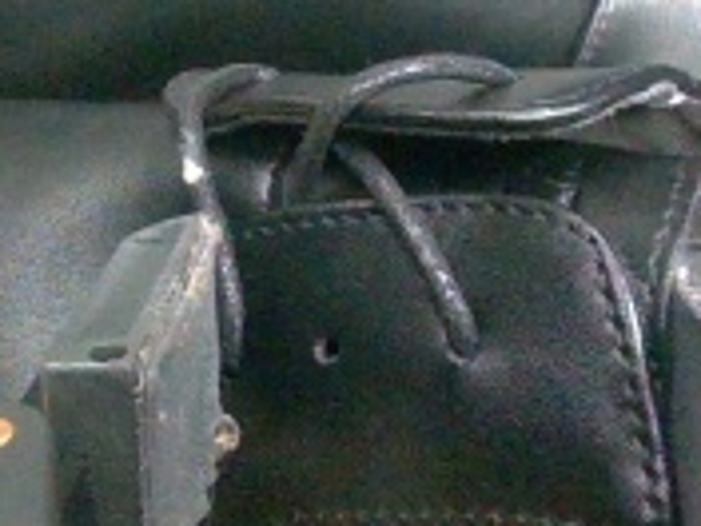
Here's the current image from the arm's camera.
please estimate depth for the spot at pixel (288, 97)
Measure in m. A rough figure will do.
0.11 m
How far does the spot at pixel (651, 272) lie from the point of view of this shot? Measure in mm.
95 mm
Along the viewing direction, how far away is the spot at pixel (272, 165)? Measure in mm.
110 mm
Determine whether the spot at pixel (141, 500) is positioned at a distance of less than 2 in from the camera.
no
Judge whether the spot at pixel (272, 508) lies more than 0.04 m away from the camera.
yes
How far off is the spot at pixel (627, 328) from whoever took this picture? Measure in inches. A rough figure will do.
4 in
